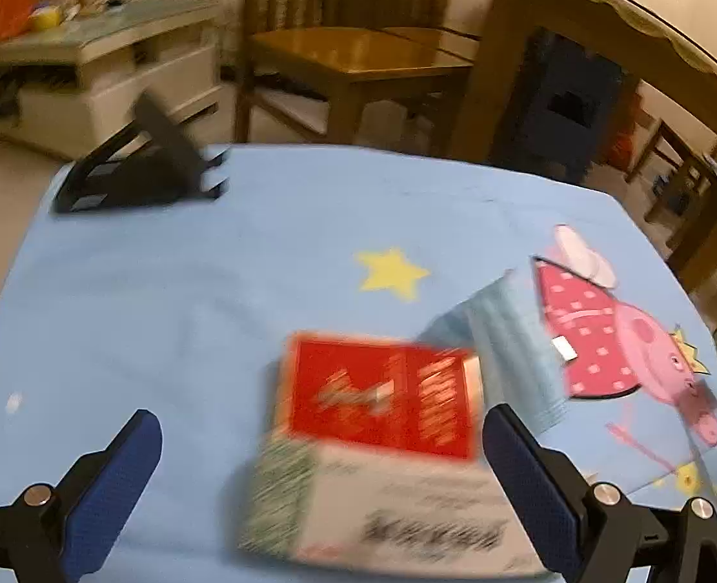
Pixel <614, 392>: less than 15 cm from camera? no
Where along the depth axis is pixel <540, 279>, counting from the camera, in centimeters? 29.0 cm
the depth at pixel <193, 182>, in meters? 0.276 m
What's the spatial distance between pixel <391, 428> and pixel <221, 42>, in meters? 1.731 m
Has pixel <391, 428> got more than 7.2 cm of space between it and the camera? yes
